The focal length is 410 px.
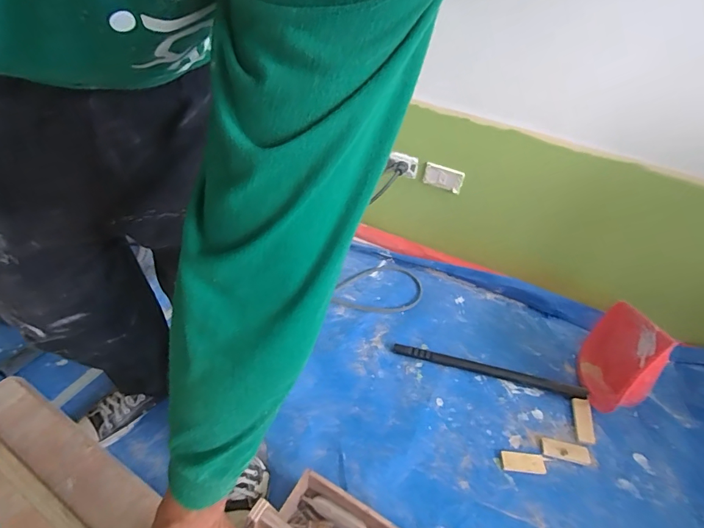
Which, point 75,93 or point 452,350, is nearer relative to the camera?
point 75,93

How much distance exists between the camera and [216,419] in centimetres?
29.8

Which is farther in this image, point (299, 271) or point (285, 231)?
point (299, 271)

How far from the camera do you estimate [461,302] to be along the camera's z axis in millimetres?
1324

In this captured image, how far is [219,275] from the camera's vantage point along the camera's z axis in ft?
0.792

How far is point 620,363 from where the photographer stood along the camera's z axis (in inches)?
40.95

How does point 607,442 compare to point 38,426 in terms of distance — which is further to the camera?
point 607,442

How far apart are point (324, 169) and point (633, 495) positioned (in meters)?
1.101

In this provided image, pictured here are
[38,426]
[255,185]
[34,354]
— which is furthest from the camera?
[34,354]

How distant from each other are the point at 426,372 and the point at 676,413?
25.20 inches

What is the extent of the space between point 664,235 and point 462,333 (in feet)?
2.105

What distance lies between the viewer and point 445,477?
919 mm

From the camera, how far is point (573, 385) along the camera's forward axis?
1.108 meters

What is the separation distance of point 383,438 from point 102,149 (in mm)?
808

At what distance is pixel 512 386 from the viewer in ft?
3.593

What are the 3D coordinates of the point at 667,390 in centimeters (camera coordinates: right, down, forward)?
(84.1, 33.8, 110.8)

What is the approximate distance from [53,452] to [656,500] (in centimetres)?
114.1

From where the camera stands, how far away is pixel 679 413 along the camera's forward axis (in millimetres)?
1062

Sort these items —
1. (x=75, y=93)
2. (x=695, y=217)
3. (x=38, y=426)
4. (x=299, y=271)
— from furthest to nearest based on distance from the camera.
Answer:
(x=695, y=217) > (x=38, y=426) > (x=75, y=93) > (x=299, y=271)

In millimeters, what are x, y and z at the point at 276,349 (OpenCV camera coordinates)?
(-49, 56, 269)

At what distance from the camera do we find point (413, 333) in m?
1.224

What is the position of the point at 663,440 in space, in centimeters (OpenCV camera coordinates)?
(75.9, 43.1, 101.2)

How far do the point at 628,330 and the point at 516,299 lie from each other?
349mm
